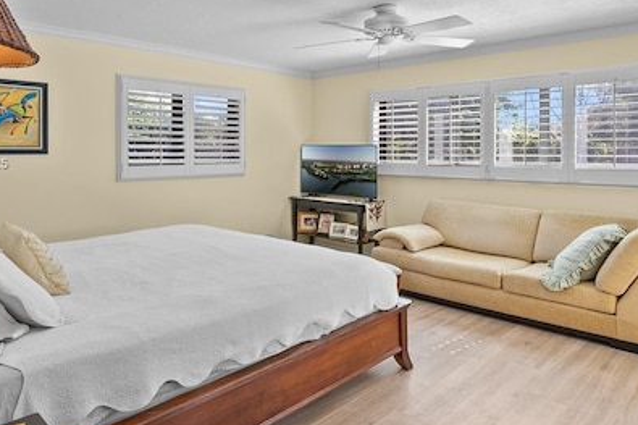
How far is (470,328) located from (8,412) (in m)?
3.26

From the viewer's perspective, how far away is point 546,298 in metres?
3.95

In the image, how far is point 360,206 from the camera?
17.9 feet

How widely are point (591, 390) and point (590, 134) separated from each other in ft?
7.75

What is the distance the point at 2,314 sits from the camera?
1.94 m

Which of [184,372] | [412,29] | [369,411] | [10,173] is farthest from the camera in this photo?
[10,173]

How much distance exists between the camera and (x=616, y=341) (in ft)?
12.1

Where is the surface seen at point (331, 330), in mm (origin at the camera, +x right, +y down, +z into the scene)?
(71, 631, 2790)

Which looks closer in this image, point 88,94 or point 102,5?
point 102,5

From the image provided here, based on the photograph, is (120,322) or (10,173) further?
(10,173)

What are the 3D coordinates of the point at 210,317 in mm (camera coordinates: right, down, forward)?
(-473, 451, 2238)

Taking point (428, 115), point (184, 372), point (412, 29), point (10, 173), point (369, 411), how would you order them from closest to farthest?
point (184, 372), point (369, 411), point (412, 29), point (10, 173), point (428, 115)

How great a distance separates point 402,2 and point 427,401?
2624mm

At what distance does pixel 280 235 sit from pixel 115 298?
3.96 metres

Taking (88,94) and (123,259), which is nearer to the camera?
(123,259)

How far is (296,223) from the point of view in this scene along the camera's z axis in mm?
6068

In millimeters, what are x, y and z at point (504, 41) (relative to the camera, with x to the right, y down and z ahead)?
(1825, -1687, 4759)

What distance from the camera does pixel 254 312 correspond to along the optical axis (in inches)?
93.5

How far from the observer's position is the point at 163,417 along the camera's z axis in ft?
6.67

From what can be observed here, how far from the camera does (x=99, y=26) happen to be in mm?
4135

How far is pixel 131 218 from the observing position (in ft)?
16.0

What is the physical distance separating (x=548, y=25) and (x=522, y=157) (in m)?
1.30

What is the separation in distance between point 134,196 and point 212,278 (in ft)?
8.24
